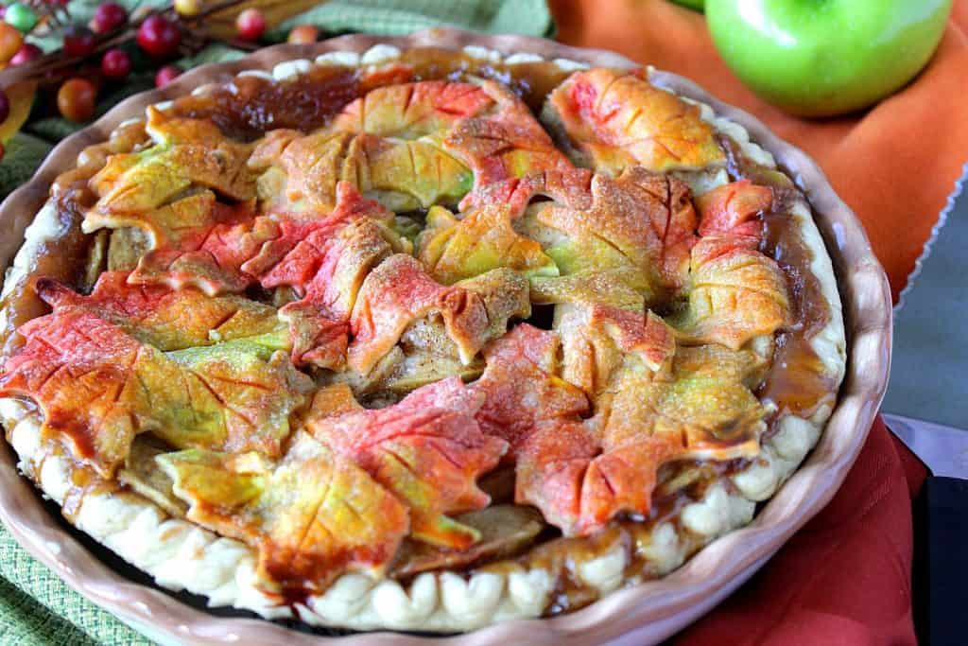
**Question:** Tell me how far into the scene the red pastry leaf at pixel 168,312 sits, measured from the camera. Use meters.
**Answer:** approximately 0.476 m

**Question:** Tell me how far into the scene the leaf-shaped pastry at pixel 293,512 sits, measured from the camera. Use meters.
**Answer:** approximately 0.417 m

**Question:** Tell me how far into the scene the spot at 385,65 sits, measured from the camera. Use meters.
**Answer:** approximately 0.571 m

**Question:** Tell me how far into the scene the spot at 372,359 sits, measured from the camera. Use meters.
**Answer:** approximately 0.458 m

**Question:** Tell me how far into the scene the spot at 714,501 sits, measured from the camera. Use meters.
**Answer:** approximately 0.432 m

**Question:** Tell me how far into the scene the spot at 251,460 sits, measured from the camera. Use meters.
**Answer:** approximately 0.431 m

